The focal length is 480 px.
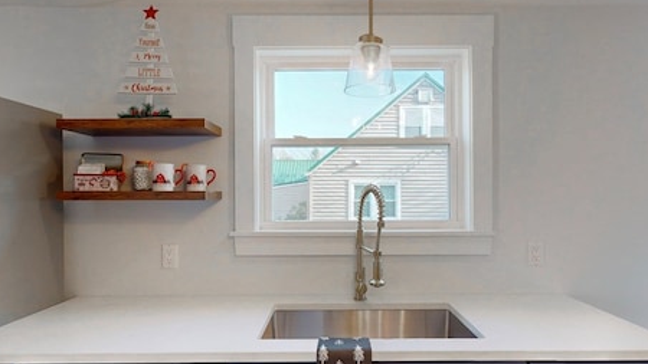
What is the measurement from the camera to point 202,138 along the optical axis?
7.02 ft

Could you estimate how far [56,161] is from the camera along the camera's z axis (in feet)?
6.79

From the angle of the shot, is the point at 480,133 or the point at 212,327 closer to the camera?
the point at 212,327

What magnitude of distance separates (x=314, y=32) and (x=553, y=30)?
1.07 m

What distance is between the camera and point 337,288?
214cm

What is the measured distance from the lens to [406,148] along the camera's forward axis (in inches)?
88.4

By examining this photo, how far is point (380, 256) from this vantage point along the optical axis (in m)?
2.08

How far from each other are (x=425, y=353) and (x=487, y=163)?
1.03m

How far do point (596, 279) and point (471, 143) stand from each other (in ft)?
2.74

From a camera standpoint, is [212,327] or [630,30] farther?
[630,30]

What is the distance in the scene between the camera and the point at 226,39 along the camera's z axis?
215 cm

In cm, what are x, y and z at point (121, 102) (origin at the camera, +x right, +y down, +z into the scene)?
(-90, -35, 215)

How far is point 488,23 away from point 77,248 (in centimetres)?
209

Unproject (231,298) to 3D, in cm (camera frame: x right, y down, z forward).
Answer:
(-41, 51, 208)

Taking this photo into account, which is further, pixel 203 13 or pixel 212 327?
pixel 203 13

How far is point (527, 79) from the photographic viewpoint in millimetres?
2125

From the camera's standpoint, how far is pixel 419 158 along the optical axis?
225 cm

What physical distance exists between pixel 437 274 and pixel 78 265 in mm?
1605

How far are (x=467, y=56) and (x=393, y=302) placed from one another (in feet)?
3.79

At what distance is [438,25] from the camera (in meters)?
2.13

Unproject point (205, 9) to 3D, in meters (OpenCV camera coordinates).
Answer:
(-0.53, -0.77, 2.16)
